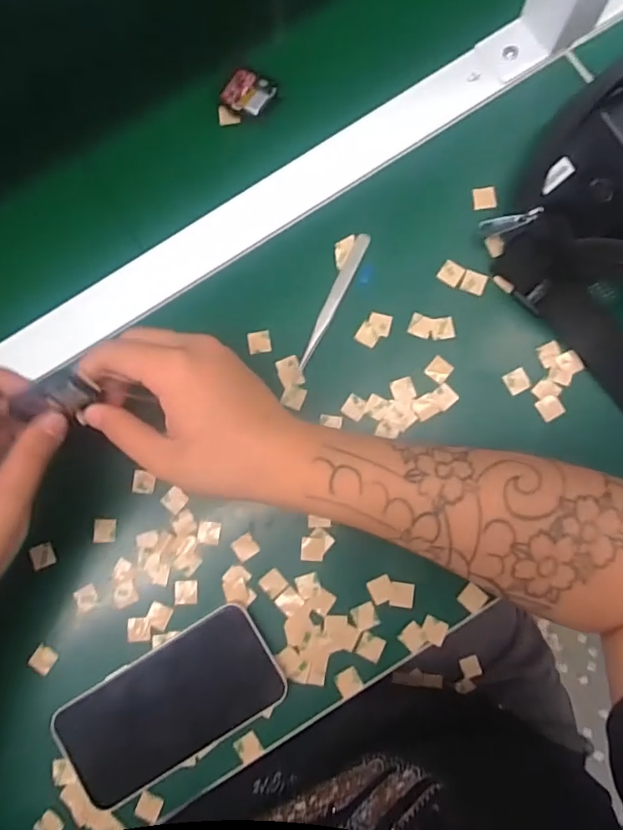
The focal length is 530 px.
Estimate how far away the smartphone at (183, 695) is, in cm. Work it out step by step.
Opposite edges: (72, 767), (267, 644)
Physical size parallel to the image plane ≈ 15.2 cm
Size in pixels = sqrt((267 - 72)^2 + (767 - 644)^2) = 231 px
Depth = focal length * physical size / size in pixels = 530 * 15.2 / 231 = 34.9 cm
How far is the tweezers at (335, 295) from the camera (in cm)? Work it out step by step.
Opposite edges: (367, 234), (299, 370)
Physical size parallel to the image plane ≈ 10.8 cm
Size in pixels = sqrt((367 - 299)^2 + (370 - 234)^2) = 152 px
Depth = focal length * physical size / size in pixels = 530 * 10.8 / 152 = 37.7 cm
